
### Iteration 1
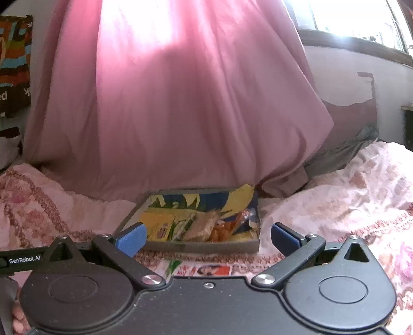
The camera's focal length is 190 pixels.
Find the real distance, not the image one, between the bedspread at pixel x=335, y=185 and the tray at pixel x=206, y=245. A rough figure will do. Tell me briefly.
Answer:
Straight line: 38 cm.

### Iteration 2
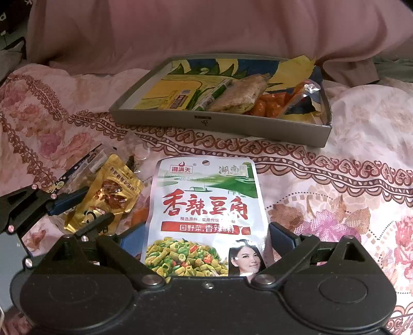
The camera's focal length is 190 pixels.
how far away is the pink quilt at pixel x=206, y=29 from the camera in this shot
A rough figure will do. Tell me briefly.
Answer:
About 41 cm from the camera.
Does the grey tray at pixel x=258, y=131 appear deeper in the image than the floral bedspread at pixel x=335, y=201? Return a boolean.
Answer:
true
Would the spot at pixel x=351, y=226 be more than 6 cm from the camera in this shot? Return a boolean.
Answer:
true

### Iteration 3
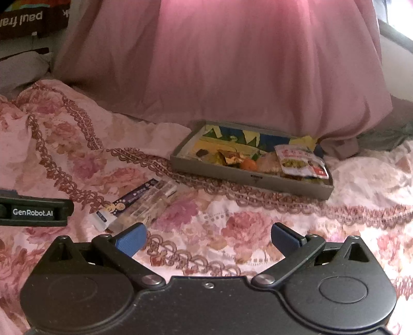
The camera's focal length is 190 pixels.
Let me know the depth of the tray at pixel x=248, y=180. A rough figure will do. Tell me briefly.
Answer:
I'd say 37 cm.
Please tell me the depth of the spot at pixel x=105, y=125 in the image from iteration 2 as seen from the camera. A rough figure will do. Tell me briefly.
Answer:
Around 33 cm.
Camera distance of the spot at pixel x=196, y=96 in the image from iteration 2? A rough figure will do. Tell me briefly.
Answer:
32 cm.
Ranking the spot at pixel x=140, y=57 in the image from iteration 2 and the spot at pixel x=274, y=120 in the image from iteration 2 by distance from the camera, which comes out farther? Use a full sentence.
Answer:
The spot at pixel x=140, y=57 in the image from iteration 2 is further away.
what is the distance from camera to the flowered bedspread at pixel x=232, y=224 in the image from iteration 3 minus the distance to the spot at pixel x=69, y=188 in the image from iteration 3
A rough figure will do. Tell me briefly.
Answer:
Something like -5 cm.
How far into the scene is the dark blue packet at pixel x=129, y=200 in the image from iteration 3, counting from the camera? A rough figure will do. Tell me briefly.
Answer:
33 cm or so.
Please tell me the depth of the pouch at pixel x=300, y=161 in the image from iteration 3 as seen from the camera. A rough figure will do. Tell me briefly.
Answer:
Somewhere near 36 cm.
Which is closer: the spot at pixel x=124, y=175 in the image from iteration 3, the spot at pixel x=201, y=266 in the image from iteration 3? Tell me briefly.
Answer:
the spot at pixel x=201, y=266 in the image from iteration 3
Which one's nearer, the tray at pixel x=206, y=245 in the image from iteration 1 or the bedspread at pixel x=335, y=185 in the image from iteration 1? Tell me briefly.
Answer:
It looks like the tray is nearer.
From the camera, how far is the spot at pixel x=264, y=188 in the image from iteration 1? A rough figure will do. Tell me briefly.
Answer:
58 cm, roughly.
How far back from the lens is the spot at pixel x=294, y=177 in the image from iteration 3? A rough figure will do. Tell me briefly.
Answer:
The depth is 35 cm.
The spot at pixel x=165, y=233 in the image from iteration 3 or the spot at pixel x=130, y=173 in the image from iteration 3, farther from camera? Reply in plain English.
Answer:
Probably the spot at pixel x=130, y=173 in the image from iteration 3.
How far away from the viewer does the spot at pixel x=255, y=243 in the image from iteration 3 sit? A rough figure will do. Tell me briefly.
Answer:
About 27 cm.
